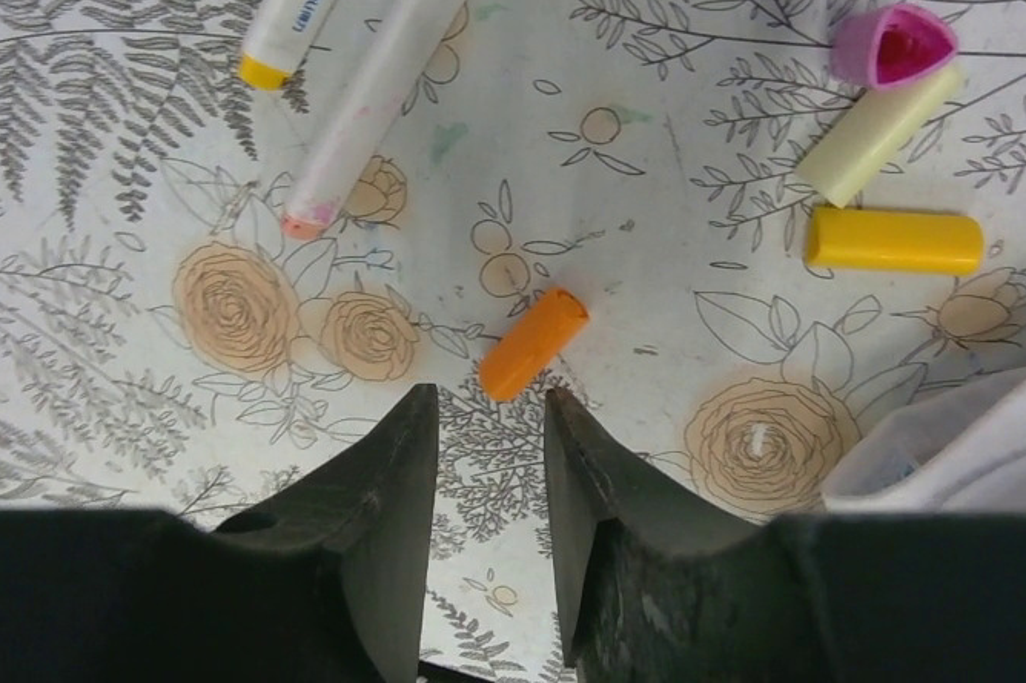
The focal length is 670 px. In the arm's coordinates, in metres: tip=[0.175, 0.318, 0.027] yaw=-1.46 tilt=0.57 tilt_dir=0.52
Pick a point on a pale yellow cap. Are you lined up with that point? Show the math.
Pale yellow cap: pixel (879, 134)
Where the gripper would land: (509, 366)
Gap right in the picture: about 0.072 m
Gap up in the picture: about 0.058 m
Picture right, in the arm's axes = (cos(yaw), sin(yaw)) = (cos(-1.46), sin(-1.46)) = (0.111, -0.994)
Picture up, in the arm's axes = (-sin(yaw), cos(yaw)) = (0.994, 0.111)
Move = gap right * picture right + gap up * picture up = 0.072 * (0.111, -0.994) + 0.058 * (0.994, 0.111) = (0.066, -0.065) m
New position = tip + move = (0.175, 0.318) + (0.066, -0.065) = (0.241, 0.253) m
Distance to move = sqrt(0.066^2 + (-0.065)^2) = 0.093 m
Lined up (within 0.02 m)? 0.093 >= 0.02, so no
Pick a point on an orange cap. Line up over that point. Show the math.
Orange cap: pixel (532, 343)
Where the gripper would land: (509, 366)
Gap right in the picture: about 0.005 m
Gap up in the picture: about 0.007 m
Picture right, in the arm's axes = (cos(yaw), sin(yaw)) = (cos(-1.46), sin(-1.46)) = (0.111, -0.994)
Picture up, in the arm's axes = (-sin(yaw), cos(yaw)) = (0.994, 0.111)
Move = gap right * picture right + gap up * picture up = 0.005 * (0.111, -0.994) + 0.007 * (0.994, 0.111) = (0.008, -0.004) m
New position = tip + move = (0.175, 0.318) + (0.008, -0.004) = (0.183, 0.314) m
Distance to move = sqrt(0.008^2 + (-0.004)^2) = 0.009 m
Lined up before moving (within 0.02 m)? 0.009 < 0.02, so yes
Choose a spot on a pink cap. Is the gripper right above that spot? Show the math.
Pink cap: pixel (891, 45)
Where the gripper would land: (509, 366)
Gap right in the picture: about 0.067 m
Gap up in the picture: about 0.073 m
Picture right, in the arm's axes = (cos(yaw), sin(yaw)) = (cos(-1.46), sin(-1.46)) = (0.111, -0.994)
Picture up, in the arm's axes = (-sin(yaw), cos(yaw)) = (0.994, 0.111)
Move = gap right * picture right + gap up * picture up = 0.067 * (0.111, -0.994) + 0.073 * (0.994, 0.111) = (0.080, -0.058) m
New position = tip + move = (0.175, 0.318) + (0.080, -0.058) = (0.255, 0.260) m
Distance to move = sqrt(0.080^2 + (-0.058)^2) = 0.099 m
Lined up (within 0.02 m)? 0.099 >= 0.02, so no
